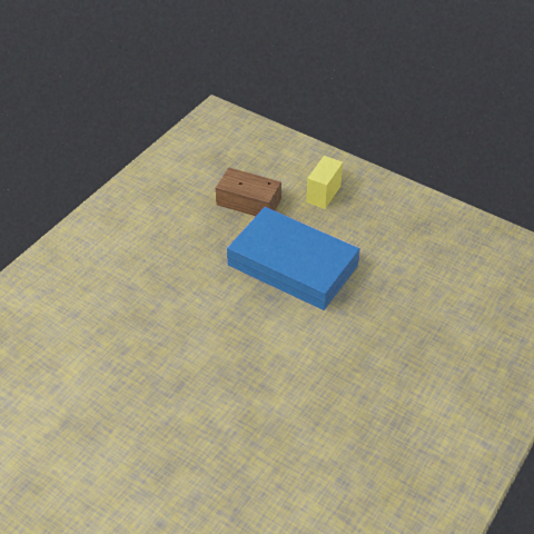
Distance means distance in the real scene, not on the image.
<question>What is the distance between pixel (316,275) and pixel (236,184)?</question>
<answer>About 0.184 meters.</answer>
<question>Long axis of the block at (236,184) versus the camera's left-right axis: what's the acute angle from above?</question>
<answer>About 22 deg.</answer>
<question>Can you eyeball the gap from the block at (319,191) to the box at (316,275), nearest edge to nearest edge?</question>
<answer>About 0.063 meters.</answer>
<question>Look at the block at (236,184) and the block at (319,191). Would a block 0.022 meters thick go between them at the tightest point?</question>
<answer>Yes.</answer>
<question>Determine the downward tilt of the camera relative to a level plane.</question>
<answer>About 48 deg.</answer>
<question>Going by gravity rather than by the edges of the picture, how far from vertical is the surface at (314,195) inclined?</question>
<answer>About 0 deg.</answer>
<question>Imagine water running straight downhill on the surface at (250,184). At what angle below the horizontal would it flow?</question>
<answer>About 0 deg.</answer>
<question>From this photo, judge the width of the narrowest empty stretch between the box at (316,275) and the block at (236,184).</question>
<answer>About 0.009 meters.</answer>
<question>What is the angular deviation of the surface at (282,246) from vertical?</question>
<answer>About 90 deg.</answer>
